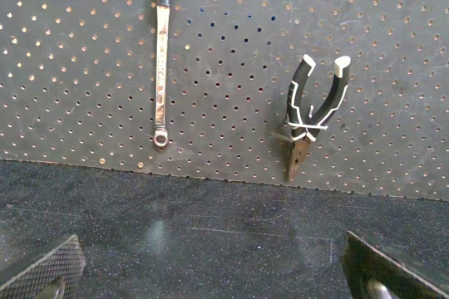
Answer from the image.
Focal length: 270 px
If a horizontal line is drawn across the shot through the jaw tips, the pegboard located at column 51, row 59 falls above it.
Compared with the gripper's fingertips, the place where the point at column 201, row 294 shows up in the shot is lower.
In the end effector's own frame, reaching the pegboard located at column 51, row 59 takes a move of 0.198 m left, 0.029 m up and 0.246 m forward.
